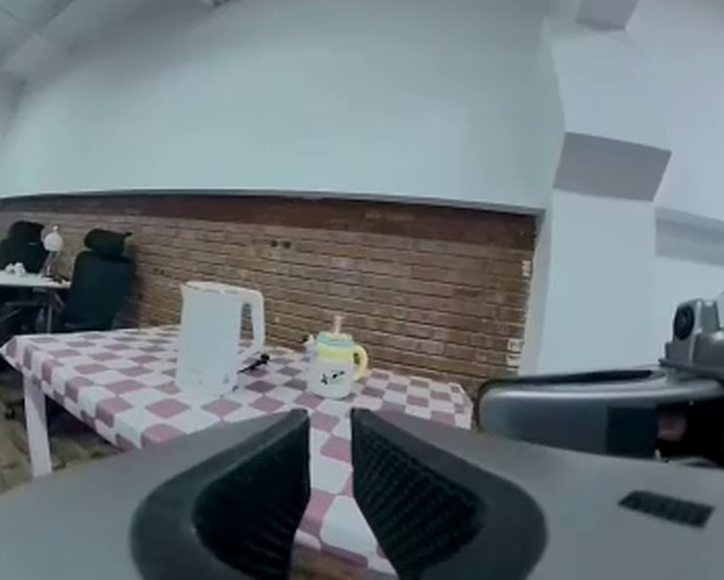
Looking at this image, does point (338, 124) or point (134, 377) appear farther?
point (338, 124)

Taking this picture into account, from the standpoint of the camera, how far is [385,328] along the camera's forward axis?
50.89 inches

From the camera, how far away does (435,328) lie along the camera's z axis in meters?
1.252

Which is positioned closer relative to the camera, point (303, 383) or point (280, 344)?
point (303, 383)

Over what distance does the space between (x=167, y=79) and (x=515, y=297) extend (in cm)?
226.4

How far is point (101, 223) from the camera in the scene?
1717 mm

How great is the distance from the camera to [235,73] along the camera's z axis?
1.343m

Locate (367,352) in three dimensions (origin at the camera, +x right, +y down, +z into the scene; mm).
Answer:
(23, 265, 1308)

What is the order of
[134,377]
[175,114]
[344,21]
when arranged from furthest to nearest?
[175,114] → [344,21] → [134,377]

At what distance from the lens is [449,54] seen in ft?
3.665

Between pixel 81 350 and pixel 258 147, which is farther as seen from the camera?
pixel 258 147

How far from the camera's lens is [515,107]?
1068 mm

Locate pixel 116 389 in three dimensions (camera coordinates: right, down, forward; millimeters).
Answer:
(-523, 228, 543)

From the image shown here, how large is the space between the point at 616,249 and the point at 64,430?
2.654 metres

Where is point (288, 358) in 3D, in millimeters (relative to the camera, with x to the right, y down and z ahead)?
(-258, 250, 1086)

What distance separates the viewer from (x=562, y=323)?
3.176ft

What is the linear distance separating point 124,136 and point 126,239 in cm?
68.5

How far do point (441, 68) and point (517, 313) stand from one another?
1062mm

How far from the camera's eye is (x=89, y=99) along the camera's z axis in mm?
1663

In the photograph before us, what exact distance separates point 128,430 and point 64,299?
6.509 ft

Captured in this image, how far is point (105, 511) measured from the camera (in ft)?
0.149

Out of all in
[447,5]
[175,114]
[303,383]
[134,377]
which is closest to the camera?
[134,377]

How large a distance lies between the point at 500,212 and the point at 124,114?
7.666ft
